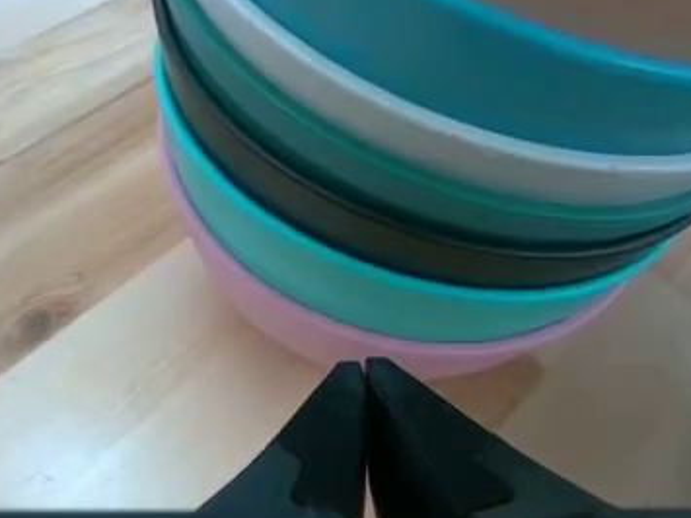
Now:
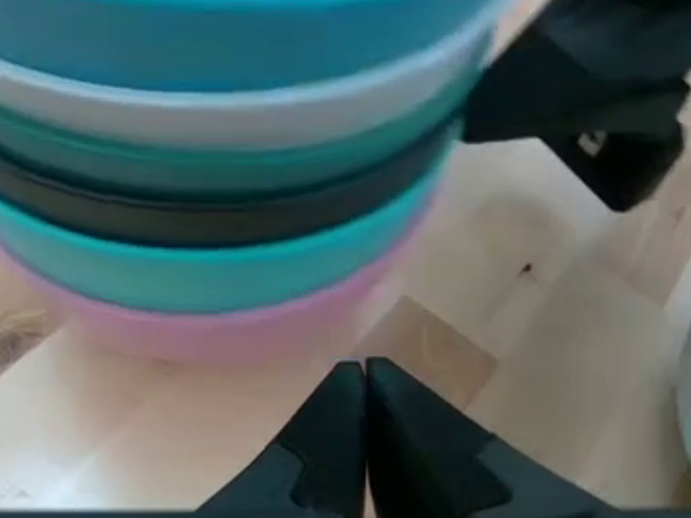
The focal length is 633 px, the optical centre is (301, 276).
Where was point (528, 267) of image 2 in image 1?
hidden
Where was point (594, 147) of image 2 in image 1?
hidden
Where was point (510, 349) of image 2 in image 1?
[559, 355]
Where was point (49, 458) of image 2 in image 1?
[79, 443]
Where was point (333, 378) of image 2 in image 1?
on the gripper
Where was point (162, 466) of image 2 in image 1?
[194, 458]
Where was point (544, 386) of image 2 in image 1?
[592, 396]
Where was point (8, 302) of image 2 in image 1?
[41, 277]
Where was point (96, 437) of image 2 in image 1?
[127, 423]
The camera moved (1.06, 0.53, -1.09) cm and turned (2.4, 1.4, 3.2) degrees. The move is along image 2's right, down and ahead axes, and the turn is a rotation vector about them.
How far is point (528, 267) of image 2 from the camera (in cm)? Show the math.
Same point in image 1: hidden, so can't triangulate
Depth by eye: about 27.7 cm
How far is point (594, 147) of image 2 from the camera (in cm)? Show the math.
Same point in image 1: hidden, so can't triangulate
Depth by eye: about 26.0 cm
